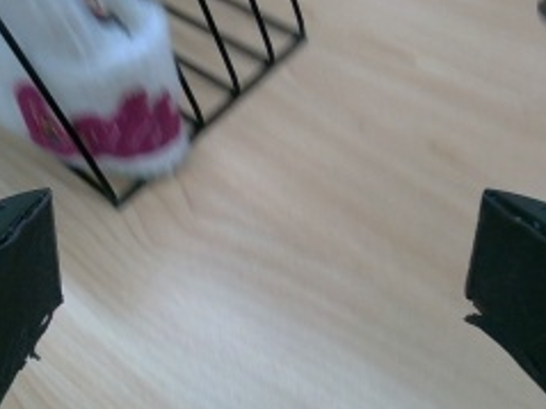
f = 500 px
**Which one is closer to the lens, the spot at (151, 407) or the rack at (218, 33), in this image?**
The spot at (151, 407)

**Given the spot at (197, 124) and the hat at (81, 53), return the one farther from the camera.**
The spot at (197, 124)

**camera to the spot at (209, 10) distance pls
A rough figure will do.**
29 cm

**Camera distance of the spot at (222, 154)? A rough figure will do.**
26 cm

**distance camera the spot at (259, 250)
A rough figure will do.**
23 cm

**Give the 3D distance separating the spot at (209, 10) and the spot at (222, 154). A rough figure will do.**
10 cm

